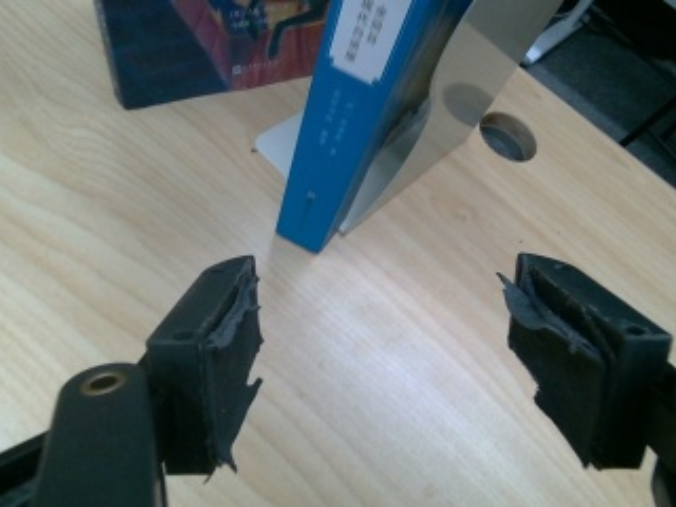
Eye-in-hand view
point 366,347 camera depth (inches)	9.6
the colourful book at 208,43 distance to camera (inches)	10.5
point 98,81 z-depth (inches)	11.0
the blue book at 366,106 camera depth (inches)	6.5
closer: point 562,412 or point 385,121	point 562,412
